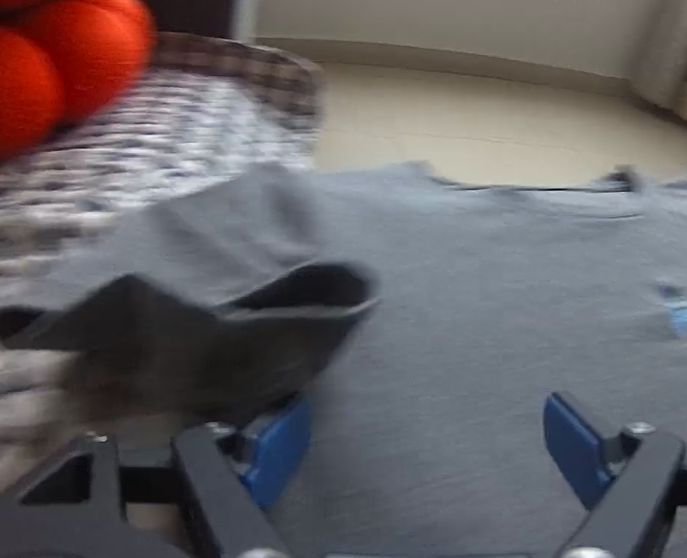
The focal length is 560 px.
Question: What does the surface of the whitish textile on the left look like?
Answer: It has a chunky, woven texture with mottled white and darker tones.

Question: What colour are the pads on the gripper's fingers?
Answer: Blue

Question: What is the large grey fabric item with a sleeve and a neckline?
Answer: A T-shirt

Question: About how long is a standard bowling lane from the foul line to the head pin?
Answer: It is about 18 metres, or 60 feet, long.

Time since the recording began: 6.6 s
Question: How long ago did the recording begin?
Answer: 6.6 seconds

Question: How far is the grey T-shirt at <506, 283> from me, looking through this camera? Use cm. Number only.
Answer: 24.7

Question: what is distance of the spot at <191, 396> to the camera
Use cm. Number only.
Answer: 16.7

Question: Please determine how far apart the grey T-shirt at <506, 283> and the spot at <623, 256> are. Use cm. Number only.
Answer: 8.7

